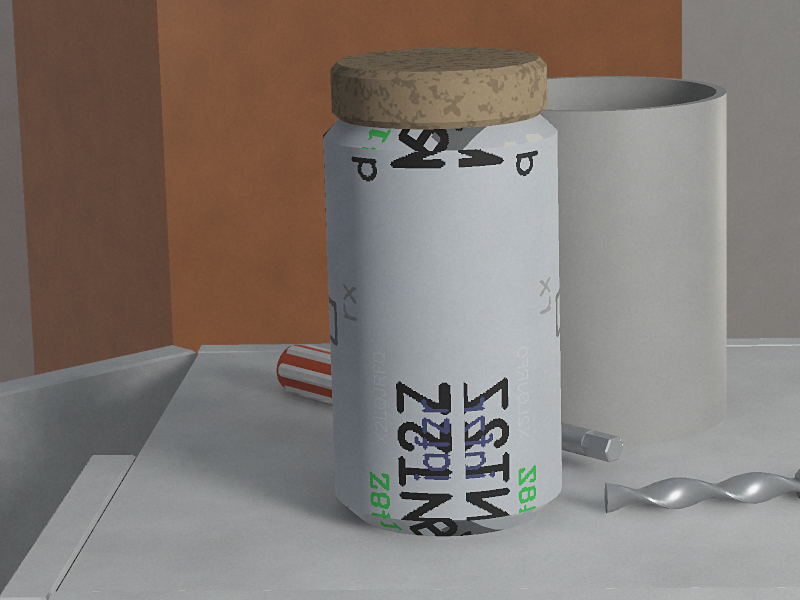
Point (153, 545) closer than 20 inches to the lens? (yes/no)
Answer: No.
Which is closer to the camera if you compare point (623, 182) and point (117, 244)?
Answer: Point (623, 182).
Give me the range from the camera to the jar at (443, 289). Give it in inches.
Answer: 25.1 inches.
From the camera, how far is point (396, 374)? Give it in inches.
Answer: 25.4 inches.
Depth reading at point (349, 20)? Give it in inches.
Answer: 99.0 inches.
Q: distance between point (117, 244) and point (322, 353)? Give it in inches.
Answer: 72.5 inches.
